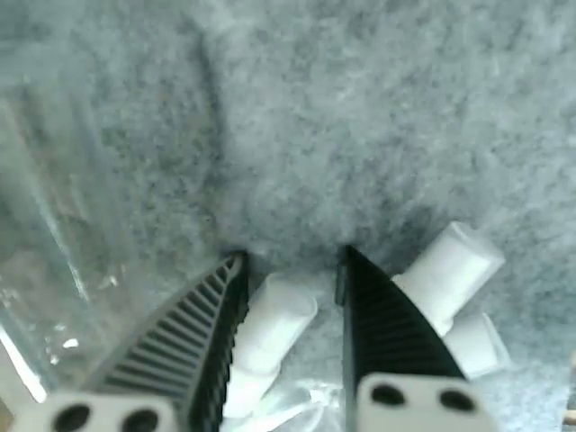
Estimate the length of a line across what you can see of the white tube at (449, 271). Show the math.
Actual size: about 1.8 cm
Opposite edges: (427, 248), (472, 295)
Size in the image = sqrt((472 - 427)^2 + (295 - 248)^2) = 65 px
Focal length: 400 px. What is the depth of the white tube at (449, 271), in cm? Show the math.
Distance = focal length * actual size / size in the image = 400 * 1.8 / 65 = 11.1 cm
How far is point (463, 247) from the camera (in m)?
0.114
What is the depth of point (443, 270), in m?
0.116
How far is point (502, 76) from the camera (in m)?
0.108
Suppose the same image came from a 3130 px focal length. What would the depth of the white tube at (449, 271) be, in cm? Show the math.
Distance = focal length * actual size / size in the image = 3130 * 1.8 / 65 = 86.7 cm
